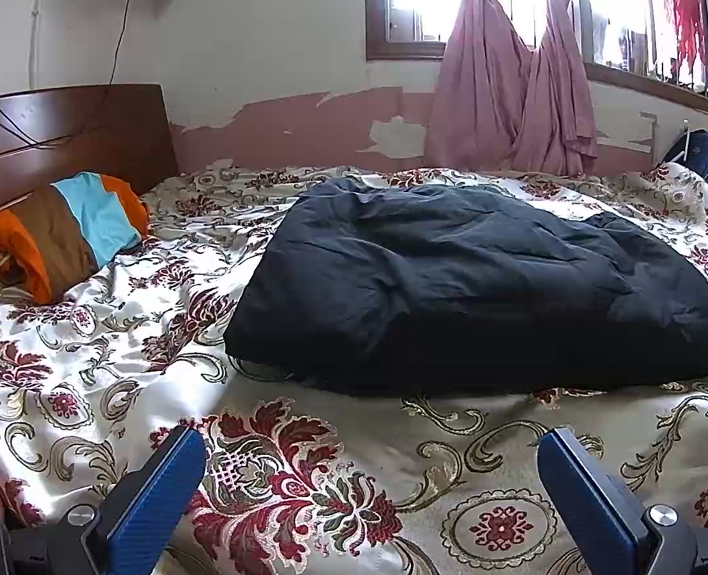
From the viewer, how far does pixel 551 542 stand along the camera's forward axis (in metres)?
0.224

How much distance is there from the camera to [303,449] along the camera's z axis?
11.64 inches

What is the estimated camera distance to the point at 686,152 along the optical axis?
1.169 m

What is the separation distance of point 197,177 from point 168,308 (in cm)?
99.6

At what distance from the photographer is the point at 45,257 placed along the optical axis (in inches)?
26.41

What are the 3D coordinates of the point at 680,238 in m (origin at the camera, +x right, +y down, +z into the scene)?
(0.999, -0.175, 0.932)

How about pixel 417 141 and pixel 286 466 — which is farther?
pixel 417 141

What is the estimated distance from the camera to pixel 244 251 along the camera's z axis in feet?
2.361

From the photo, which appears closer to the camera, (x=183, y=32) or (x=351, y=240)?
(x=351, y=240)

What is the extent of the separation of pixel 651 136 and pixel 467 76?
0.875m

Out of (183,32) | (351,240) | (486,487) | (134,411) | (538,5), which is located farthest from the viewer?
(183,32)

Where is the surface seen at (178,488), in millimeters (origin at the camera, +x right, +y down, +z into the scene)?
(-46, 51, 88)

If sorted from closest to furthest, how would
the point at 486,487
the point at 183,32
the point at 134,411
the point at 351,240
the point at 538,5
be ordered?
the point at 486,487 < the point at 134,411 < the point at 351,240 < the point at 538,5 < the point at 183,32

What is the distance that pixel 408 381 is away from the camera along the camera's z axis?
340 millimetres

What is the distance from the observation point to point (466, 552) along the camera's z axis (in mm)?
237

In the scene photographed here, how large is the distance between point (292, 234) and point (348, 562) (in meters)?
0.307

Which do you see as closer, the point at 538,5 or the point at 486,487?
the point at 486,487

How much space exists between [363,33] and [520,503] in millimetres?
1603

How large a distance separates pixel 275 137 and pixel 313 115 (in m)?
0.185

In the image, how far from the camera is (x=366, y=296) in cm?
35.5

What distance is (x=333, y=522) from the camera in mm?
239

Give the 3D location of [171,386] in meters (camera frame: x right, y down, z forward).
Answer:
(-0.163, 0.086, 0.324)

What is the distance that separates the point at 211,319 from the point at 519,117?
4.547 ft
